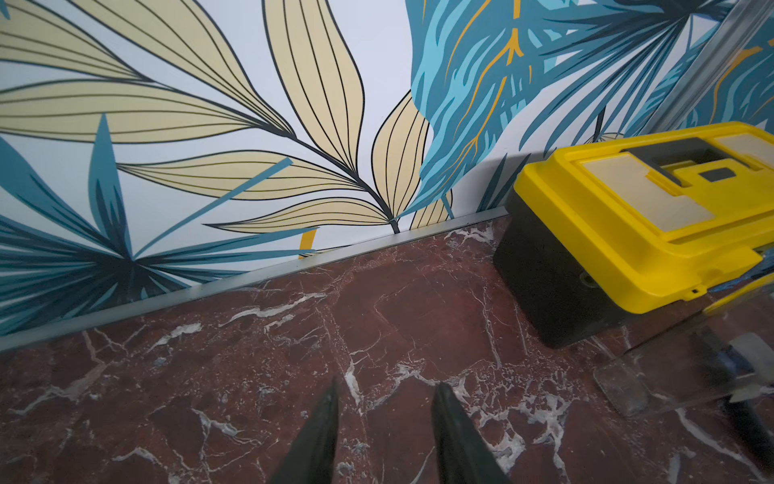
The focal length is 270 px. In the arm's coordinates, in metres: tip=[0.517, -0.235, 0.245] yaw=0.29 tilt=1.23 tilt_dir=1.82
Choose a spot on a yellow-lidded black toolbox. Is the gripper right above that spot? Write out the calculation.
Yellow-lidded black toolbox: pixel (643, 217)
Going straight down, the gripper lands at: (364, 471)
Gap right in the picture ~ 0.227 m
Gap up in the picture ~ 0.145 m
Picture right, in the arm's axes = (cos(yaw), sin(yaw)) = (cos(0.29), sin(0.29)) = (0.958, 0.286)
Picture up, in the arm's axes = (-sin(yaw), cos(yaw)) = (-0.286, 0.958)
Move = gap right * picture right + gap up * picture up = 0.227 * (0.958, 0.286) + 0.145 * (-0.286, 0.958) = (0.176, 0.204) m
Goal = tip + move = (0.517, -0.235) + (0.176, 0.204) = (0.693, -0.031) m
Length of the move = sqrt(0.176**2 + 0.204**2) = 0.269 m
Lined up (within 0.02 m)? 0.269 >= 0.02, so no
